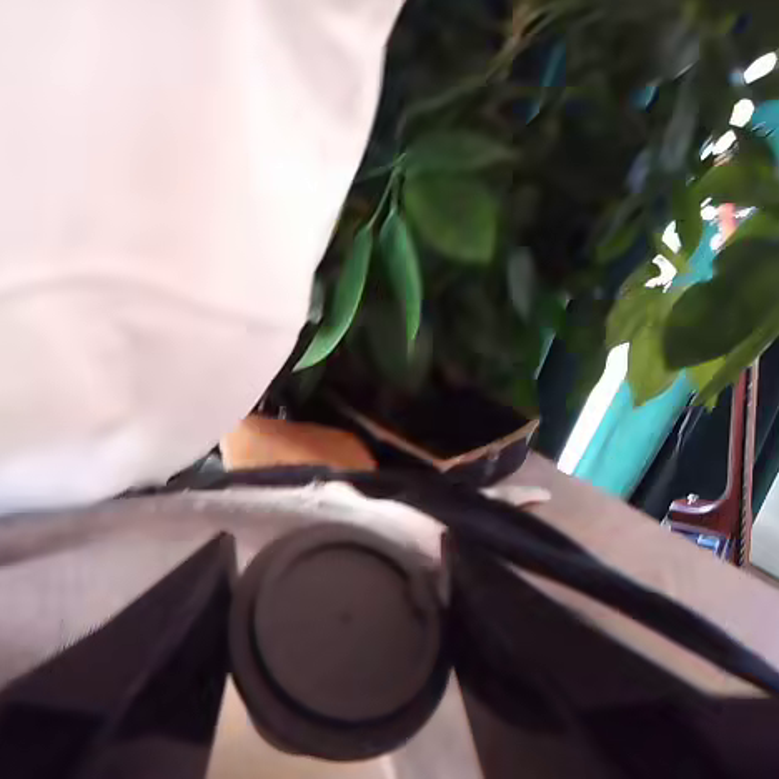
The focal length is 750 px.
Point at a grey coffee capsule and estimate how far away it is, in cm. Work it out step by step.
Position in the image: (342, 635)
Edges: (230, 653), (445, 633)
Size in the image = sqrt((445 - 230)^2 + (653 - 633)^2) = 216 px
Physical size ≈ 3.2 cm
Distance from the camera = focal length * physical size / size in the image = 750 * 3.2 / 216 = 11.1 cm
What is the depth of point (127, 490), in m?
0.34
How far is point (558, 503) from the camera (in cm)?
46.8
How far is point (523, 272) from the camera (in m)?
0.38
